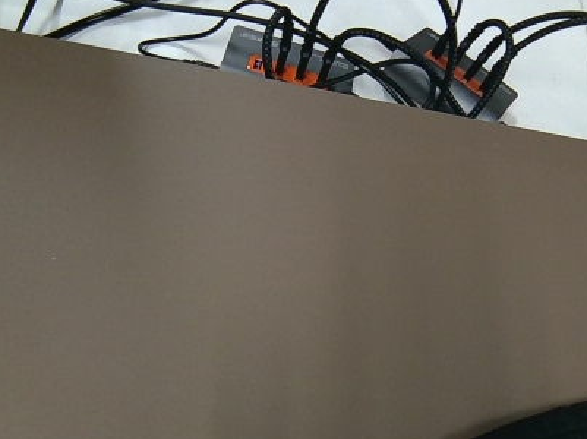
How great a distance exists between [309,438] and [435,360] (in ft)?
0.25

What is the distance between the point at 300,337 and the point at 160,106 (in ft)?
0.48

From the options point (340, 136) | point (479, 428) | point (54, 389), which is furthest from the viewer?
point (340, 136)

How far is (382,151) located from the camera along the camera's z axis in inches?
15.14

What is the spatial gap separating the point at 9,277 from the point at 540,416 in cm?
26.2

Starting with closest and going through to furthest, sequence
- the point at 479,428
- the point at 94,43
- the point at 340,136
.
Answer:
the point at 479,428 < the point at 340,136 < the point at 94,43

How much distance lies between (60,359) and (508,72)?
406 mm

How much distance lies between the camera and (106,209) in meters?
0.34

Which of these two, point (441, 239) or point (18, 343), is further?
point (441, 239)

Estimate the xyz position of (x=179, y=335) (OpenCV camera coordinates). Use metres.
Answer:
(-0.053, 0.054, 0.314)

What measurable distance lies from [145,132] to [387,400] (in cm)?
18.4

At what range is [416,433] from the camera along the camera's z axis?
0.31 meters

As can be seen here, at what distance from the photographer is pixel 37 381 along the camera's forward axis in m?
0.29

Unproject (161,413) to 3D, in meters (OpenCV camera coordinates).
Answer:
(-0.057, 0.085, 0.295)

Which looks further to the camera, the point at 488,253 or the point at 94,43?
the point at 94,43

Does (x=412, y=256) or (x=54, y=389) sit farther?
(x=412, y=256)

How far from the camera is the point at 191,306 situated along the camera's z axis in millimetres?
321

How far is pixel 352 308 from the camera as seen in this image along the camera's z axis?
1.104ft

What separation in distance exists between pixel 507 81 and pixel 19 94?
1.178ft

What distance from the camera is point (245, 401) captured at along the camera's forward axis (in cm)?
30.4

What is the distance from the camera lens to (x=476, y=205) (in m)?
0.38

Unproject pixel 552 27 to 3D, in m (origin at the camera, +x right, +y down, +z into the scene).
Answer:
(0.169, -0.126, 0.446)

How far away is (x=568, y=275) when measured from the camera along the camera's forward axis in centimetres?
37.1
